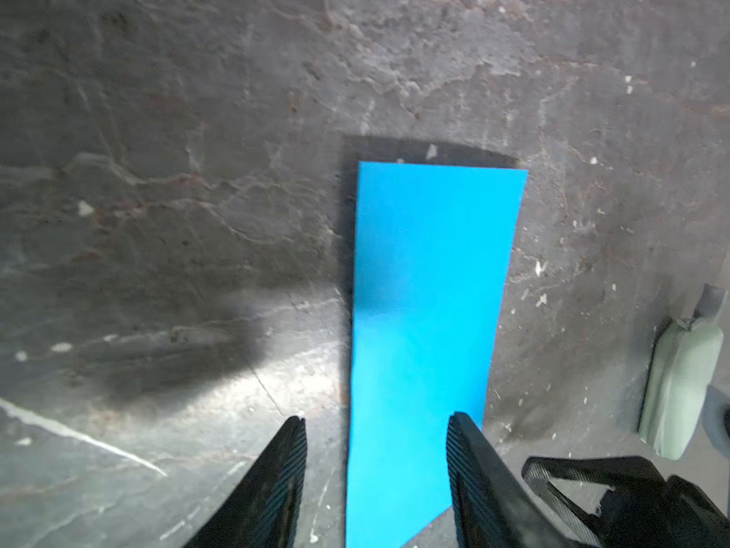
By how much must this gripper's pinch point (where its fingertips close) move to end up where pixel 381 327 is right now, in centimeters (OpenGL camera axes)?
(0.4, 2.5, -3.7)

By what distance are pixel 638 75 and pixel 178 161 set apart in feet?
0.895

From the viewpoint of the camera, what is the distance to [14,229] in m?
0.073

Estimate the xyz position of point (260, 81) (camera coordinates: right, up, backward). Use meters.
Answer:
(-0.030, 0.052, -0.088)

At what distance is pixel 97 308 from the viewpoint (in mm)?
85

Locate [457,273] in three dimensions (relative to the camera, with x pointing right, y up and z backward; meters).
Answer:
(0.045, 0.001, -0.147)

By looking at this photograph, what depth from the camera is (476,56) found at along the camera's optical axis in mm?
122

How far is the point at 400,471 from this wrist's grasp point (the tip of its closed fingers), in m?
0.089

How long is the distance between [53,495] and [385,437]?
0.381 feet

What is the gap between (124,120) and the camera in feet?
0.251

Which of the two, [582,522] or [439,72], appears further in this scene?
[582,522]

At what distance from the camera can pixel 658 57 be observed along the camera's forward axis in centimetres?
19.7

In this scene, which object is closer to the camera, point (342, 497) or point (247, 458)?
point (247, 458)

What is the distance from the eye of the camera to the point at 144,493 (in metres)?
0.104

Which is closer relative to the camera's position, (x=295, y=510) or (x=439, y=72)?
(x=295, y=510)

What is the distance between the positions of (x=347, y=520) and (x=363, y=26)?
197 mm

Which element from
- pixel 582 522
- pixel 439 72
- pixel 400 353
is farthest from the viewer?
pixel 582 522

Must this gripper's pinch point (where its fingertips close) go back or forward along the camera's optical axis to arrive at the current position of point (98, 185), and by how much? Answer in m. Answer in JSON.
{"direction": "back", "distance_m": 0.019}

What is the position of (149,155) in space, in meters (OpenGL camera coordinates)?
(-0.056, 0.029, -0.081)

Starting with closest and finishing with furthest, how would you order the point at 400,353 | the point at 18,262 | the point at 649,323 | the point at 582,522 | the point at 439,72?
the point at 18,262 < the point at 439,72 < the point at 400,353 < the point at 582,522 < the point at 649,323

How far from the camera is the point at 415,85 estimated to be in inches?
4.42

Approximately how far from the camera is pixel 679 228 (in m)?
0.304

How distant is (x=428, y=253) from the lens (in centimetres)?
13.4

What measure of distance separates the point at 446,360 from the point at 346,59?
134mm

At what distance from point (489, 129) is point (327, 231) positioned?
9.0cm

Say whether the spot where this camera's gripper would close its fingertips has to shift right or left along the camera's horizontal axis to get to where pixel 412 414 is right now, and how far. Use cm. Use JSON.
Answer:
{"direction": "right", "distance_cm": 2.1}

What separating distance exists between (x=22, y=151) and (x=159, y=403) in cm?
7.0
